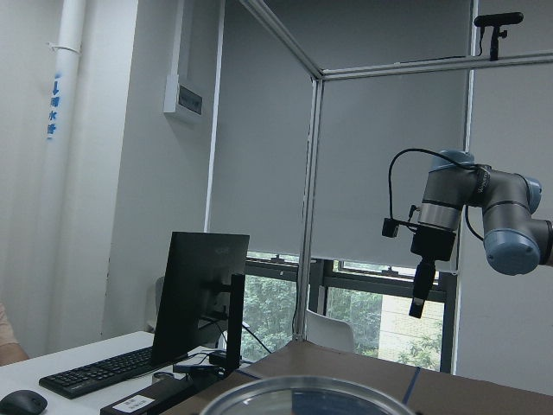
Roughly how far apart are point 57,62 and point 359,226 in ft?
6.504

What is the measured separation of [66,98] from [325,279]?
1931 mm

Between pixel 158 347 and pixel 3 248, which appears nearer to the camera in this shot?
pixel 158 347

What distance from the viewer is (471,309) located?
86.48 inches

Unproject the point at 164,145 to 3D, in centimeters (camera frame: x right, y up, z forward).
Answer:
(-69.0, 39.2, 247.5)

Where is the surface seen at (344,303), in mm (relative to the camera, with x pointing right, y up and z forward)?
(465, -643, 2749)

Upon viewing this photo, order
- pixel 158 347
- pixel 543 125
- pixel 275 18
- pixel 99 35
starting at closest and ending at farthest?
1. pixel 158 347
2. pixel 275 18
3. pixel 543 125
4. pixel 99 35

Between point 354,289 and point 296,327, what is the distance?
1452 millimetres

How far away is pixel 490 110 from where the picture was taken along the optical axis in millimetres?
2239

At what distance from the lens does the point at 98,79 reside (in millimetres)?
2257

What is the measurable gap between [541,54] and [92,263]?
215.6 cm

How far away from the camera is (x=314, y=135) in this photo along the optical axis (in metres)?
1.375

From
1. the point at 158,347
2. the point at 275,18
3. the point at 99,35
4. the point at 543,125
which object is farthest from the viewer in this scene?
the point at 99,35

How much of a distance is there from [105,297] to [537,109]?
2518mm

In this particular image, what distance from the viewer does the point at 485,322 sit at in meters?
2.161

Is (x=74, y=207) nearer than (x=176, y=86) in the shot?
Yes

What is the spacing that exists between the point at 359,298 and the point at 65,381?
200.8cm

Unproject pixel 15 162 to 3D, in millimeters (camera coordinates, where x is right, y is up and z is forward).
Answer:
(-1450, 262, 2225)

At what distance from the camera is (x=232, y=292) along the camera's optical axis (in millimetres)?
1138

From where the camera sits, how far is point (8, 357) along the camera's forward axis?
133.8 cm

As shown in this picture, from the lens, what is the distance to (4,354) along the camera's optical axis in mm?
1343

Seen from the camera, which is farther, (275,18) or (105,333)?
(105,333)

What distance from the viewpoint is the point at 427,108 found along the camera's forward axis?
242.1 cm
